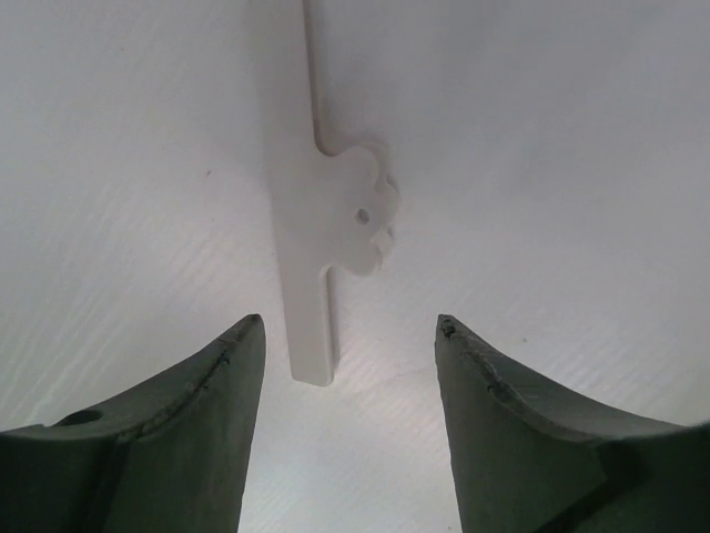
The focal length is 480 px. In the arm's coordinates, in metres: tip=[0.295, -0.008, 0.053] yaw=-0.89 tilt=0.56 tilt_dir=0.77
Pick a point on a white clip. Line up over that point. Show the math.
White clip: at (333, 194)
Spot straight below the gripper: (356, 276)
Offset right in the picture ≈ -0.008 m
Offset up in the picture ≈ 0.033 m
Picture right, in the arm's axes = (cos(yaw), sin(yaw)) = (cos(-0.89), sin(-0.89)) = (0.629, -0.777)
Picture up, in the arm's axes = (-sin(yaw), cos(yaw)) = (0.777, 0.629)
Move = offset right × picture right + offset up × picture up = -0.008 × (0.629, -0.777) + 0.033 × (0.777, 0.629) = (0.021, 0.027) m
Goal = tip + move = (0.295, -0.008) + (0.021, 0.027) = (0.316, 0.019) m
Length of the move = √(0.021² + 0.027²) = 0.034 m
Already lined up (within 0.02 m)? 0.034 ≥ 0.02, so no
